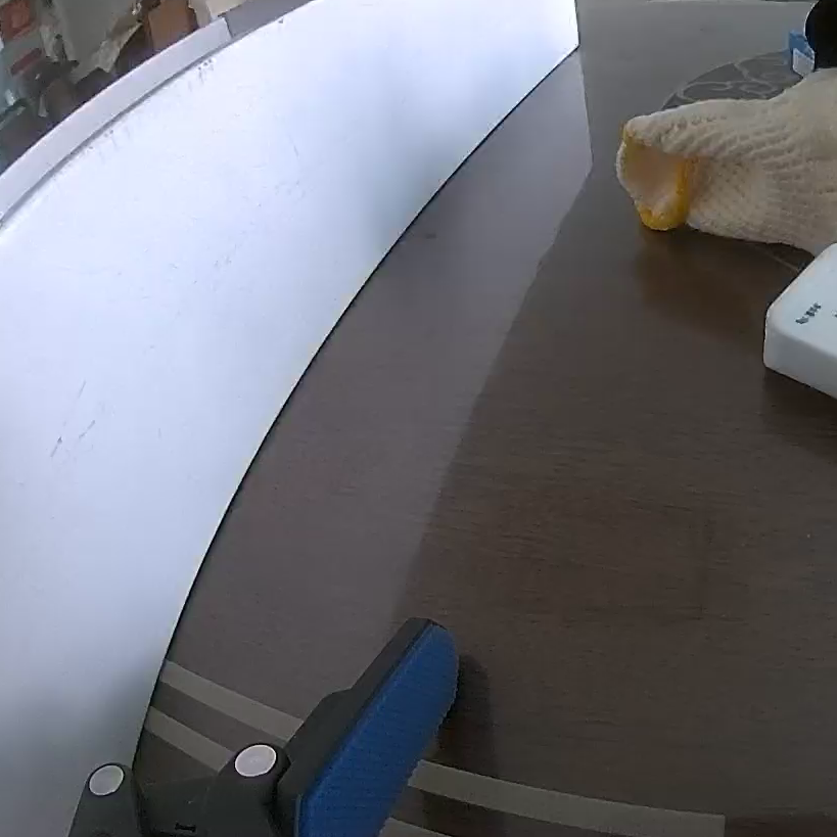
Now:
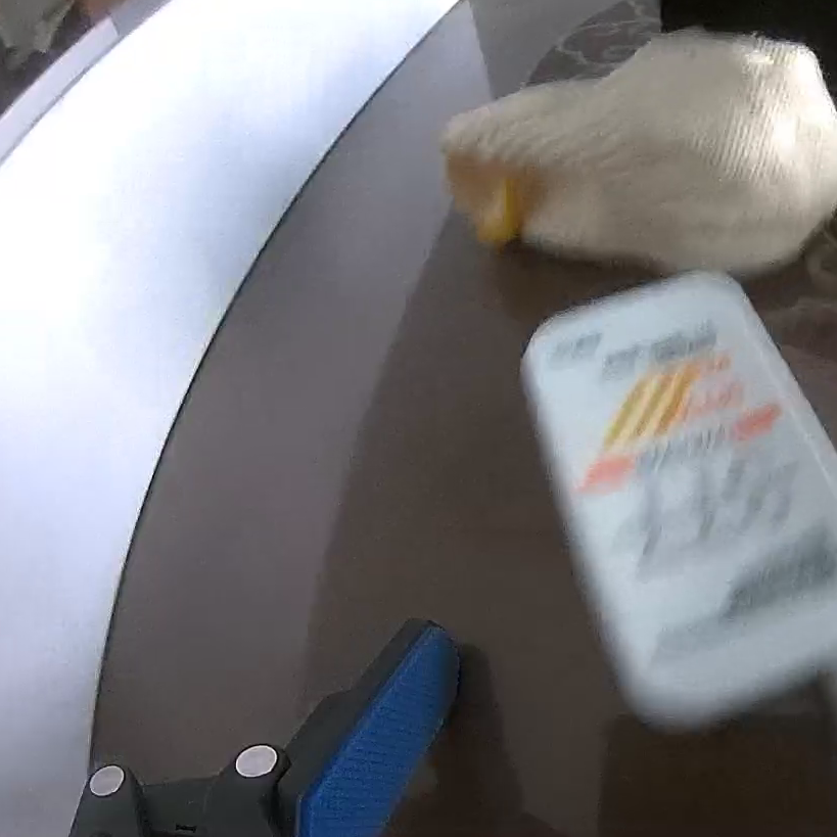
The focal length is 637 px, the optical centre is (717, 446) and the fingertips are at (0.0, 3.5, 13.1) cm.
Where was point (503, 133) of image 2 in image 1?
[687, 129]
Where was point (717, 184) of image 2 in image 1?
out of view
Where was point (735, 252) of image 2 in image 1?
out of view
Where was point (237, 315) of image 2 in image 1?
[358, 311]
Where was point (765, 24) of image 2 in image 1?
out of view
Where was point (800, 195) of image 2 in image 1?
out of view
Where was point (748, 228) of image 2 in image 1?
out of view
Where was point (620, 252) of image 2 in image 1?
[780, 238]
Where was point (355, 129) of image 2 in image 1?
[481, 152]
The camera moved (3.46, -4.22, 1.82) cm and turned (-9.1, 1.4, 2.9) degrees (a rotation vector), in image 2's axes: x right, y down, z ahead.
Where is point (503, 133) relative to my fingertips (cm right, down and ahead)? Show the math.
Match in image 1: (687, 129)
Lens distortion: too large to triangulate
Depth by eye ≈ 13.8 cm
Right of the camera ≈ -5.3 cm
Down from the camera ≈ -7.8 cm
Offset = (right, down, depth) - fingertips = (-5.3, -7.8, 13.8) - (0.0, 3.5, 13.1) = (-5.3, -11.3, 0.7) cm
Would closing now pinch that exact spot? no
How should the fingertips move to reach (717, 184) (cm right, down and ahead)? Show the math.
Match in image 1: out of view, so can't triangulate
Depth by eye ≈ 12.8 cm
Right of the camera ≈ 0.0 cm
Down from the camera ≈ -5.6 cm
Offset = (right, down, depth) - fingertips = (0.0, -5.6, 12.8) - (0.0, 3.5, 13.1) = (0.0, -9.1, -0.3) cm
Would closing now pinch that exact spot? no
